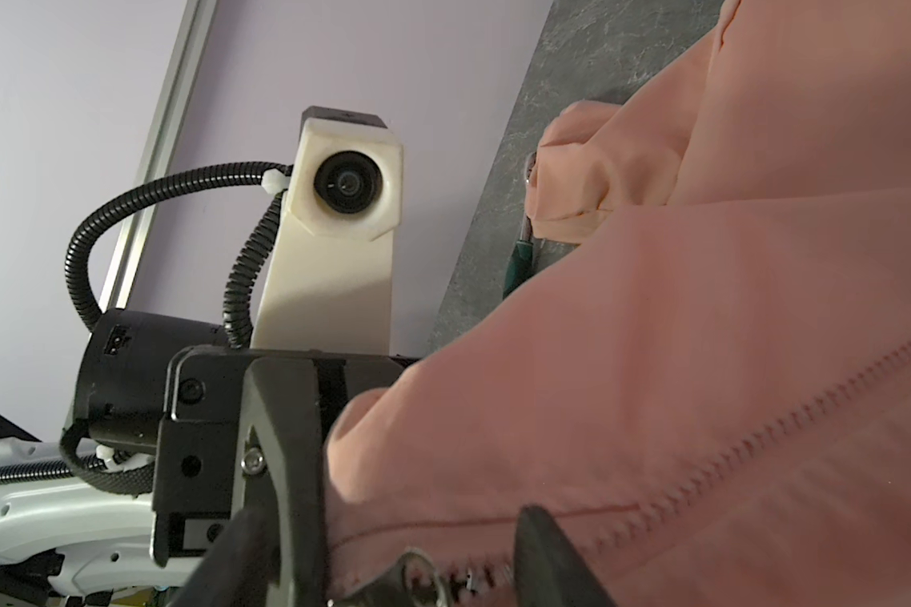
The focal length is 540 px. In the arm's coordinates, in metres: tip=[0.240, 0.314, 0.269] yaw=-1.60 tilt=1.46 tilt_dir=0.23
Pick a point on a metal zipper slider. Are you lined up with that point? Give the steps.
Metal zipper slider: pixel (391, 602)
Where the gripper would land if lowered vertically: (458, 550)
Gap right in the image ≈ -0.007 m
Gap up in the image ≈ -0.007 m
Image right, in the arm's axes = (cos(yaw), sin(yaw)) = (cos(-1.60), sin(-1.60)) = (-0.029, -1.000)
Image up, in the arm's axes = (-sin(yaw), cos(yaw)) = (1.000, -0.029)
Move = gap right × image right + gap up × image up = -0.007 × (-0.029, -1.000) + (-0.007) × (1.000, -0.029) = (-0.007, 0.007) m
Goal = tip + move = (0.240, 0.314) + (-0.007, 0.007) = (0.233, 0.321) m
Distance to move = √((-0.007)² + 0.007²) = 0.010 m
Lined up (within 0.02 m)? 0.010 < 0.02, so yes
